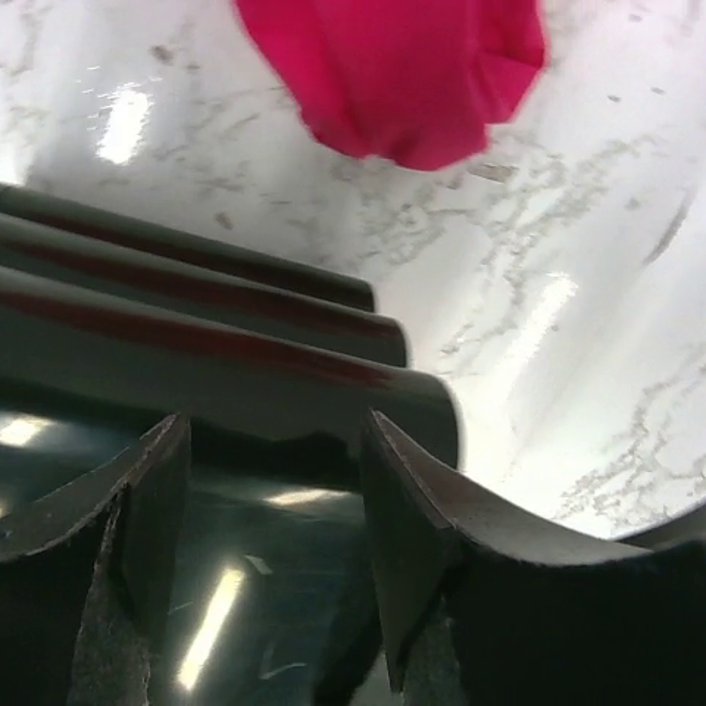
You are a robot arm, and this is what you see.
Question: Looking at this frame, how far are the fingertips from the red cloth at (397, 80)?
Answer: 0.167 m

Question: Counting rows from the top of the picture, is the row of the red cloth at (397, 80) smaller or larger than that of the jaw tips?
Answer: smaller

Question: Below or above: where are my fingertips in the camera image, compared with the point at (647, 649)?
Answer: above

